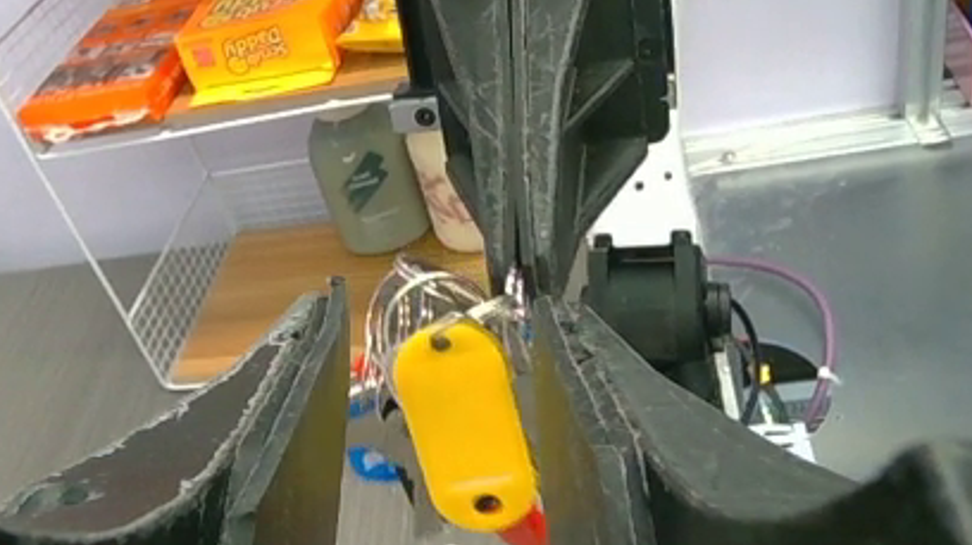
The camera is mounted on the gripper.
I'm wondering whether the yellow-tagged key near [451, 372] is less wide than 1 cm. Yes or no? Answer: No.
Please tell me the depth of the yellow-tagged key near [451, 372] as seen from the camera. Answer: ~17.3 cm.
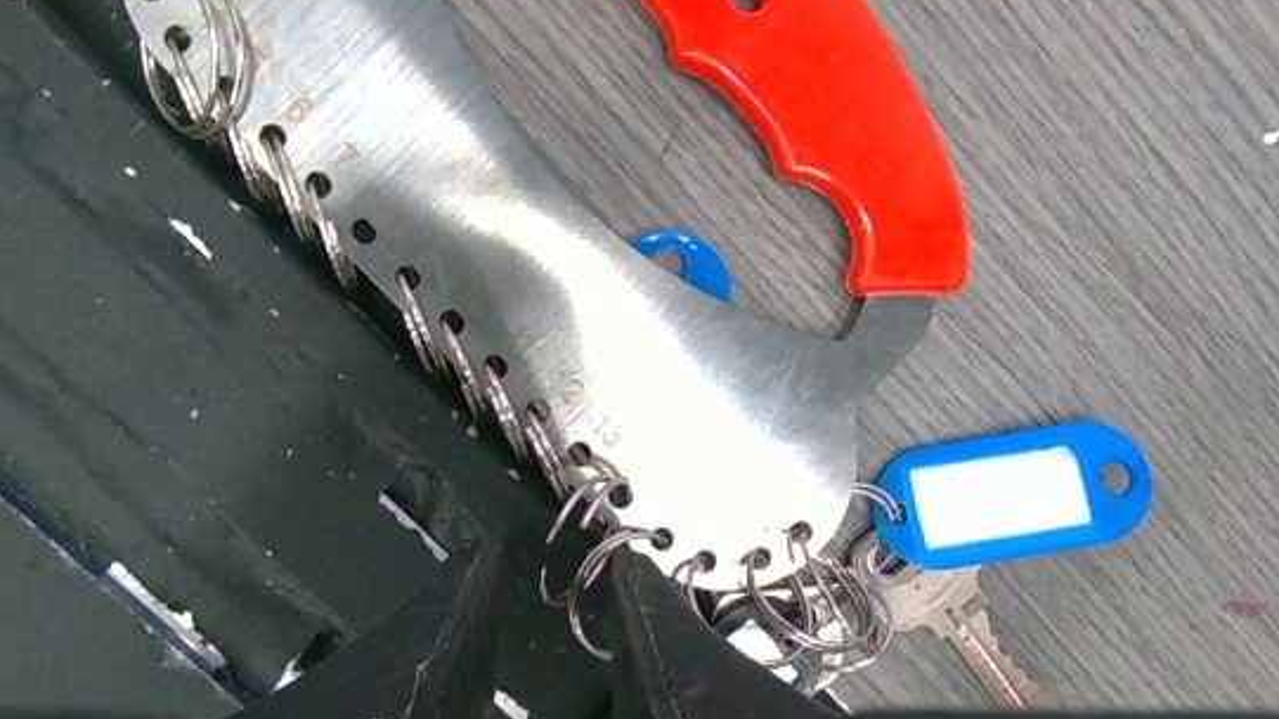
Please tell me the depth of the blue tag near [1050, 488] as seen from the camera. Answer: ~16.2 cm.
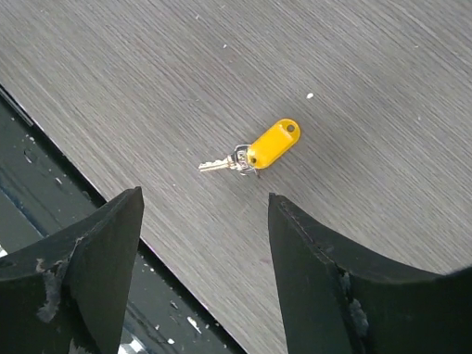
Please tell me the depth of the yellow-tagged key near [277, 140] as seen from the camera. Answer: ~28.6 cm.
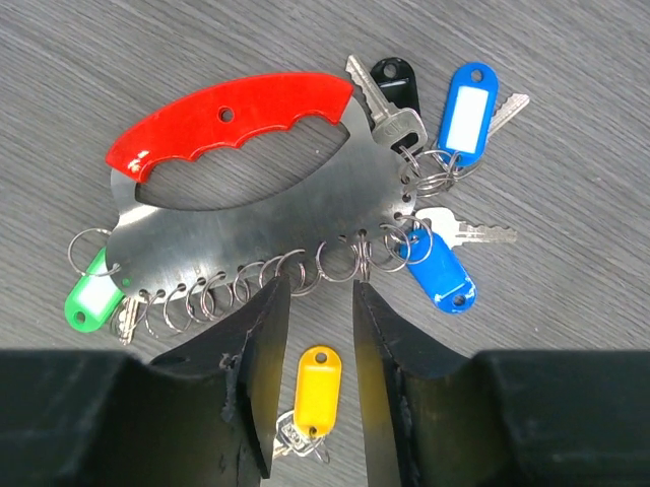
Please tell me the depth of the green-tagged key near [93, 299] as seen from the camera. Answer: ~19.0 cm.
